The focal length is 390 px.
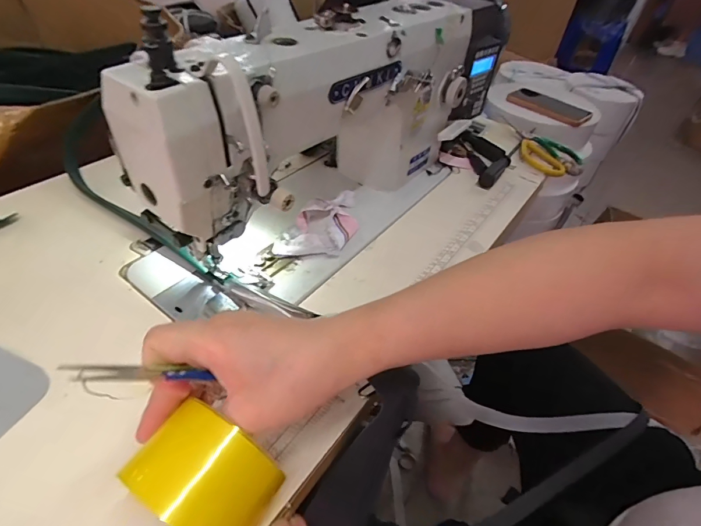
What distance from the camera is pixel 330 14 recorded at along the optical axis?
37.5 centimetres

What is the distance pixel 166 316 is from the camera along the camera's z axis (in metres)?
0.394

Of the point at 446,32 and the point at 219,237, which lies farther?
the point at 446,32

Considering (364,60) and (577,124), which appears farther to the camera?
(577,124)

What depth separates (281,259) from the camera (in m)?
0.459

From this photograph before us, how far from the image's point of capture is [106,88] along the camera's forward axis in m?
0.277

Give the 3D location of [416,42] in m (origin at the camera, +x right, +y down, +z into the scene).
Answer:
(0.073, -0.247, 0.438)

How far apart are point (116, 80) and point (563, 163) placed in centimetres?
65.8

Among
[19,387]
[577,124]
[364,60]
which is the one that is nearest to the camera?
[19,387]

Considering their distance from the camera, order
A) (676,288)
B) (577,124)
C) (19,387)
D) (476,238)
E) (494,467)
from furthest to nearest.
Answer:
1. (494,467)
2. (577,124)
3. (476,238)
4. (19,387)
5. (676,288)

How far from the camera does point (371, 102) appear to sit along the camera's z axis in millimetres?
424

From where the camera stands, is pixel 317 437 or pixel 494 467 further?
pixel 494 467

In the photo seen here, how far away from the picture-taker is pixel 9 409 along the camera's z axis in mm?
318

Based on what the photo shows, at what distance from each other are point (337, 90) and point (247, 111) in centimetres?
13.7

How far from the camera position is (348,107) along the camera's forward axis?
39.8cm

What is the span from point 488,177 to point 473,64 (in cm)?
16.1

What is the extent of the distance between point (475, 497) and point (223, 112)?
1070mm

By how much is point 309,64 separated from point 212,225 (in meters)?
0.164

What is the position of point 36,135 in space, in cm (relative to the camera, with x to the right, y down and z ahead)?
(-41.3, -16.8, 51.5)

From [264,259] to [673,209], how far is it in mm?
2716

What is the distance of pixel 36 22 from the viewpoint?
0.905 m

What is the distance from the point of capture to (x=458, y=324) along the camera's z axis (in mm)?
273

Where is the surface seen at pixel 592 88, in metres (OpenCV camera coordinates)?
(0.646, -0.467, 1.046)
